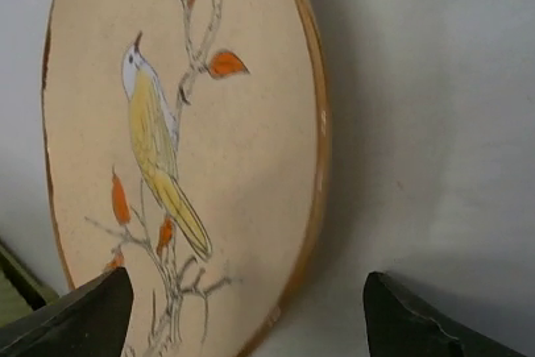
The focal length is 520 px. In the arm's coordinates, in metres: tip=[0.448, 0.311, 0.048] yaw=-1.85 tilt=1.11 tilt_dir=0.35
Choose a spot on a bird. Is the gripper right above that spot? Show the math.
Bird: at (153, 123)
Going straight down, the gripper lands at: (283, 281)
Offset right in the picture ≈ -0.085 m
Offset up in the picture ≈ 0.055 m
Picture right, in the arm's axes = (cos(yaw), sin(yaw)) = (cos(-1.85), sin(-1.85)) = (-0.276, -0.961)
Picture up, in the arm's axes = (-sin(yaw), cos(yaw)) = (0.961, -0.276)
Move = offset right * picture right + offset up * picture up = -0.085 * (-0.276, -0.961) + 0.055 * (0.961, -0.276) = (0.076, 0.067) m
Goal = tip + move = (0.448, 0.311) + (0.076, 0.067) = (0.524, 0.378) m
Length of the move = sqrt(0.076^2 + 0.067^2) = 0.101 m
Lined up (within 0.02 m)? 0.101 >= 0.02, so no
